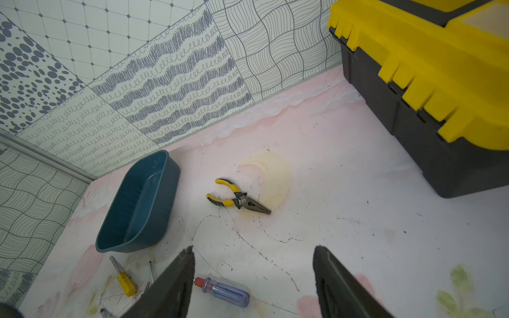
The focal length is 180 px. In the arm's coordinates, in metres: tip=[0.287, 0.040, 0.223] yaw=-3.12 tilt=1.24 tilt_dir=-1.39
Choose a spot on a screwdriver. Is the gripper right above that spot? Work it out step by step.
Screwdriver: at (129, 289)
Going straight down, the gripper lands at: (317, 301)
Offset right in the picture ~ -0.358 m
Offset up in the picture ~ 0.027 m
Picture right, in the arm's axes = (cos(yaw), sin(yaw)) = (cos(-3.12), sin(-3.12)) = (-1.000, -0.022)
Picture up, in the arm's axes = (-sin(yaw), cos(yaw)) = (0.022, -1.000)
Move = offset right * picture right + offset up * picture up = -0.358 * (-1.000, -0.022) + 0.027 * (0.022, -1.000) = (0.359, -0.019) m
Goal = tip + move = (0.287, 0.040) + (0.359, -0.019) = (0.646, 0.021) m
Distance to move = sqrt(0.359**2 + (-0.019)**2) = 0.360 m
Lined up (within 0.02 m)? 0.360 >= 0.02, so no
